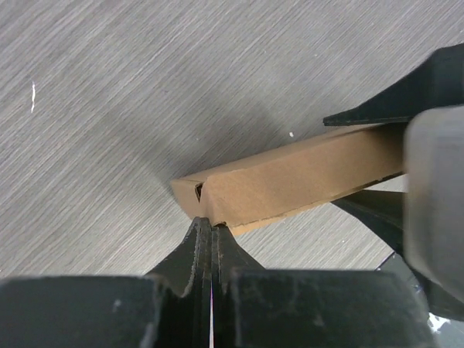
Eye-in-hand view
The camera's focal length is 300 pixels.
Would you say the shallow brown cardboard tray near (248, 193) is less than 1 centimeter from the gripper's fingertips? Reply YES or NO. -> NO
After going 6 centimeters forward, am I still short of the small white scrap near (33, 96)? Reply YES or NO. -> YES
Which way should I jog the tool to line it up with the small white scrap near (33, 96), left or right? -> Left for the small white scrap near (33, 96).
